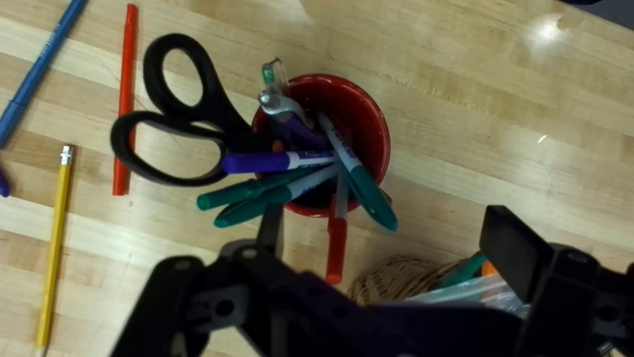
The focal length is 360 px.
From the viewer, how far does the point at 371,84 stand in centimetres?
31.9

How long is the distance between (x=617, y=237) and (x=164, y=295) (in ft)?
1.389

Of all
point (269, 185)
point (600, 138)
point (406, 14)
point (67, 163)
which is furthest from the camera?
point (600, 138)

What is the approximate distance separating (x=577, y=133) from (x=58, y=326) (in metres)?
0.484

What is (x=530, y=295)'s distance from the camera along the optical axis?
127 millimetres

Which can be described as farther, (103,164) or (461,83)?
(461,83)

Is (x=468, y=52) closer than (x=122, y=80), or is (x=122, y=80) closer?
(x=122, y=80)

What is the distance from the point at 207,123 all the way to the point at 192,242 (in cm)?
15.0

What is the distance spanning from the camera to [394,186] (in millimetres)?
324

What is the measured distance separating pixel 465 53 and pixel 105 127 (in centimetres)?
31.4

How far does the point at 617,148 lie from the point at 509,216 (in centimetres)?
30.2

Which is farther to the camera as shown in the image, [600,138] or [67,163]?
[600,138]

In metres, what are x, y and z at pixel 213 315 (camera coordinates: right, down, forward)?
(-0.032, 0.041, 0.111)

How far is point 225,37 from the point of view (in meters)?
0.301

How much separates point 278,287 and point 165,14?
0.283m

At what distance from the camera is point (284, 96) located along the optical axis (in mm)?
195

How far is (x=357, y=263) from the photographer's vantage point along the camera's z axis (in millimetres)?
320

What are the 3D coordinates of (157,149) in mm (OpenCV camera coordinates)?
(-130, -24, 295)

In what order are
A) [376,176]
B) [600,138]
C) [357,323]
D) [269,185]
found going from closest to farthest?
1. [357,323]
2. [269,185]
3. [376,176]
4. [600,138]

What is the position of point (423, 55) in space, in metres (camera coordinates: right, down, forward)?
(0.094, -0.110, 0.324)

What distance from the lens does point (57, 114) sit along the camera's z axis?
285 millimetres

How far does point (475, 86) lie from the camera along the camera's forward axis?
1.087ft

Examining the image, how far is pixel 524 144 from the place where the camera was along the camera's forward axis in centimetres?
33.9
